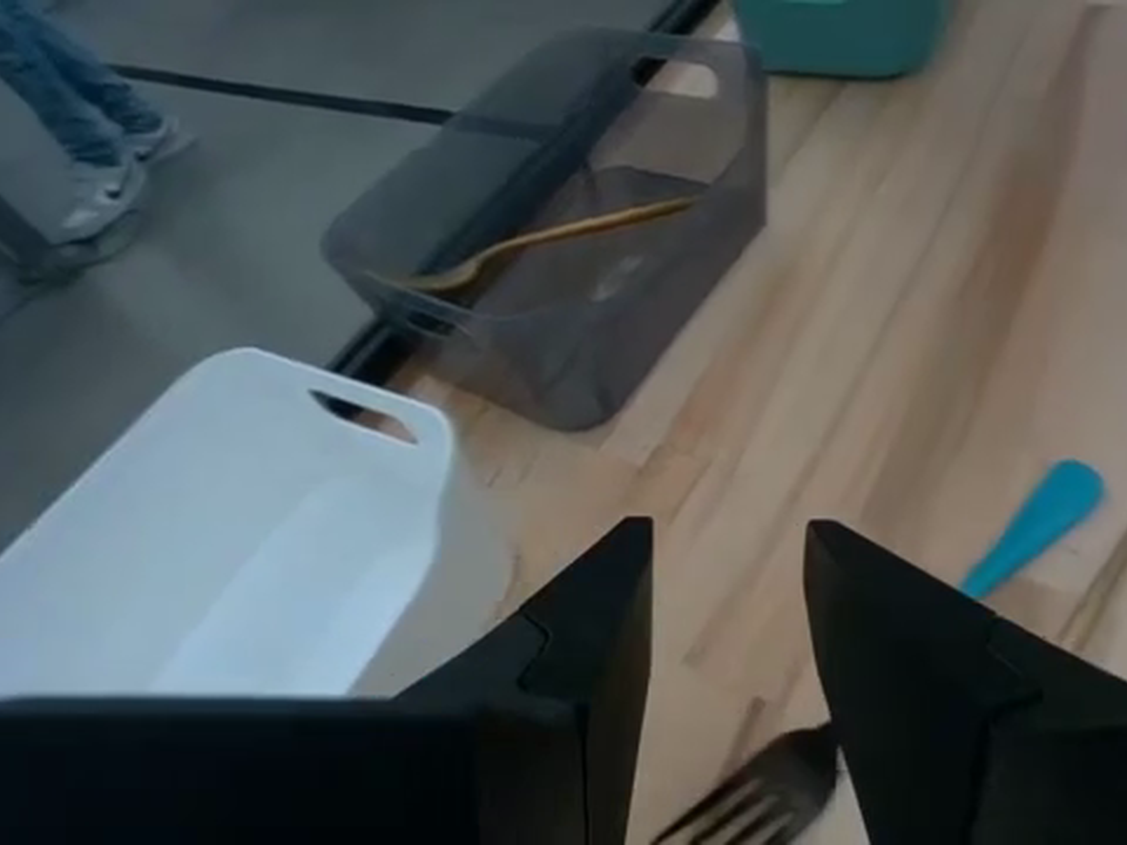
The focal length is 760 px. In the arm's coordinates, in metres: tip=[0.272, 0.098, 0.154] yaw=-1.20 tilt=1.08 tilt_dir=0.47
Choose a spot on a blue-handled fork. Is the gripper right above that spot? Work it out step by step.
Blue-handled fork: pixel (1034, 526)
Going straight down, the gripper lands at: (810, 840)
Gap right in the picture ~ 0.092 m
Gap up in the picture ~ 0.096 m
Picture right, in the arm's axes = (cos(yaw), sin(yaw)) = (cos(-1.20), sin(-1.20)) = (0.362, -0.932)
Picture up, in the arm's axes = (-sin(yaw), cos(yaw)) = (0.932, 0.362)
Move = gap right * picture right + gap up * picture up = 0.092 * (0.362, -0.932) + 0.096 * (0.932, 0.362) = (0.123, -0.051) m
Target = tip + move = (0.272, 0.098) + (0.123, -0.051) = (0.395, 0.047) m
Length of the move = sqrt(0.123**2 + (-0.051)**2) = 0.133 m
Lined up (within 0.02 m)? 0.133 >= 0.02, so no
